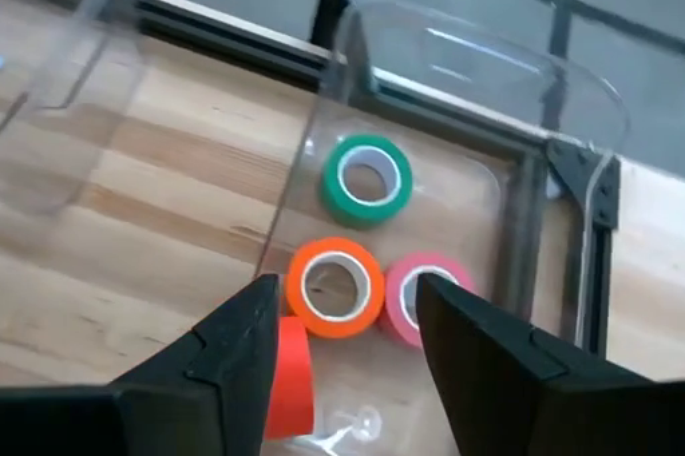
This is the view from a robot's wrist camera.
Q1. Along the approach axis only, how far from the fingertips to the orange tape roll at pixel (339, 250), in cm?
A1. 15.1 centimeters

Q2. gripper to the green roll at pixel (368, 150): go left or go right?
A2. Right

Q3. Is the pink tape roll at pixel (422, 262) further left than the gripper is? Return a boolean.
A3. False

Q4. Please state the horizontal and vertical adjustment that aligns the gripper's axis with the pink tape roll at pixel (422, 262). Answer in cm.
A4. Right: 5.9 centimeters, down: 7.1 centimeters

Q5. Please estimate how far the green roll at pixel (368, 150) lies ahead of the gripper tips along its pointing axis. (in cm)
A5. 19.9 centimeters

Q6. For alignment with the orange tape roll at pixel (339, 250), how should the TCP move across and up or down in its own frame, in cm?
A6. Right: 0.6 centimeters, down: 6.0 centimeters

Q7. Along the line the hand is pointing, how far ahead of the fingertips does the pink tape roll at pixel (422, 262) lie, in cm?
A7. 15.5 centimeters

